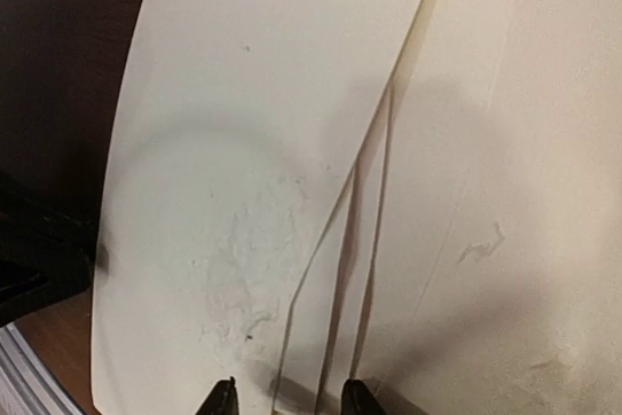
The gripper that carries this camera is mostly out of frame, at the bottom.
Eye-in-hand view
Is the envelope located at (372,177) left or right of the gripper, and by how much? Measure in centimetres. Something like 1.9 centimetres to the right.
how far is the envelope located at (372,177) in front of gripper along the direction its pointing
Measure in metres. 0.018 metres more.
